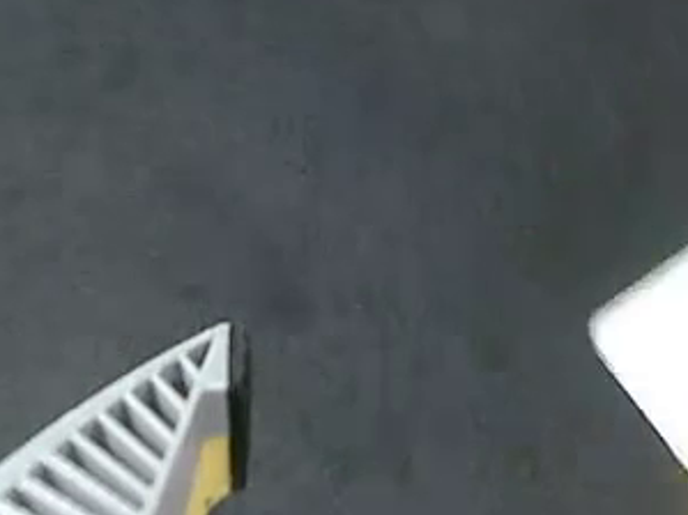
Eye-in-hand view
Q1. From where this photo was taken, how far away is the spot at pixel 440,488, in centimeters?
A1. 18.4

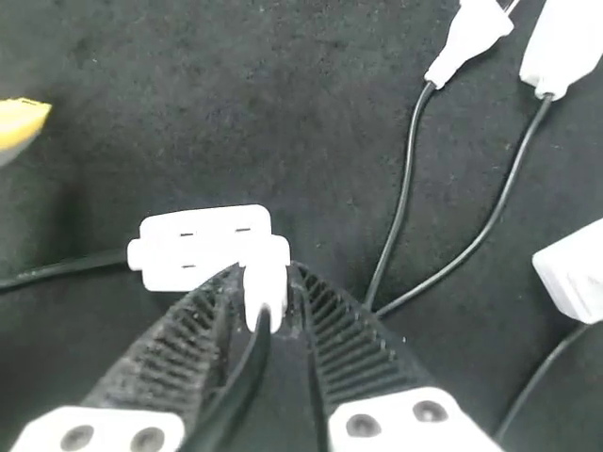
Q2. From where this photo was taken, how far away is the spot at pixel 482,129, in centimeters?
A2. 18.9

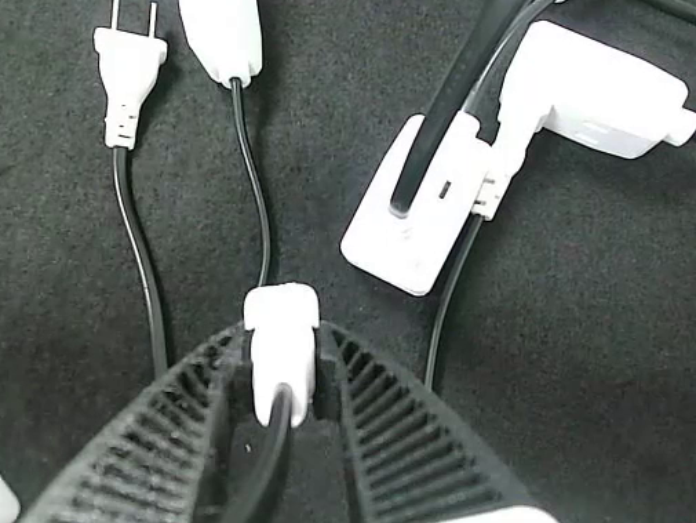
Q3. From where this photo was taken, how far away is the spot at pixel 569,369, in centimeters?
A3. 18.9

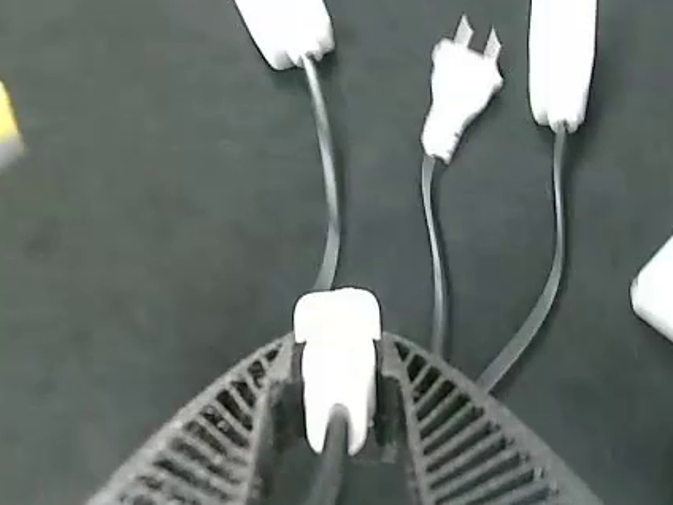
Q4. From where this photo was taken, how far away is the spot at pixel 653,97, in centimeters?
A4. 26.6

